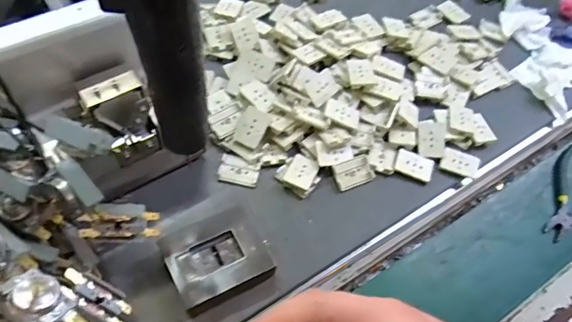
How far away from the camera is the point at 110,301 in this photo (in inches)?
13.52

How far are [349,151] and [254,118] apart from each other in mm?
100

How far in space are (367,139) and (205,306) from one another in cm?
22.8

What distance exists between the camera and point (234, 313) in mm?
380

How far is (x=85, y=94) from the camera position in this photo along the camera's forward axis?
13.81 inches

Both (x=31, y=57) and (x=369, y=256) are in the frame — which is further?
(x=369, y=256)

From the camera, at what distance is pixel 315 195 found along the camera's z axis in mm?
443

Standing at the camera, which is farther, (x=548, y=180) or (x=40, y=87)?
(x=548, y=180)

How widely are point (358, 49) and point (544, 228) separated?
0.910 feet

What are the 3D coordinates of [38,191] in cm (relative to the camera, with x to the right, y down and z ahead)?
(-17.7, 2.2, 32.8)

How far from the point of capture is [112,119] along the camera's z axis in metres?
0.355

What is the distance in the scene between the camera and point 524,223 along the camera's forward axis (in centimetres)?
48.8

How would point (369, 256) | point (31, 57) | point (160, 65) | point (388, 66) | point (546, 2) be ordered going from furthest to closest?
1. point (546, 2)
2. point (388, 66)
3. point (369, 256)
4. point (31, 57)
5. point (160, 65)

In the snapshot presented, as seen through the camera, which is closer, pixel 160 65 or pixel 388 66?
pixel 160 65

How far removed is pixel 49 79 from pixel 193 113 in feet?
0.450

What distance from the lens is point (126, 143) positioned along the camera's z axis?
36.7cm

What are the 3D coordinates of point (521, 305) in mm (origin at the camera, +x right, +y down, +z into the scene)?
(230, 141, 440)

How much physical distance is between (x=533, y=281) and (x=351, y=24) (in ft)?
1.114

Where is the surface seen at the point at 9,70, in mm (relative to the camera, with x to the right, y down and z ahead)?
(-194, -63, 325)

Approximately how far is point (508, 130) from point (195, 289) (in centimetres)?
37.2

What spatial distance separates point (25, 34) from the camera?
0.321m

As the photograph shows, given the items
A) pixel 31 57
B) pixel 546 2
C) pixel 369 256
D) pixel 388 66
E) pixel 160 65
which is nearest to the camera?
pixel 160 65

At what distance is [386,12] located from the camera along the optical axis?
1.849ft
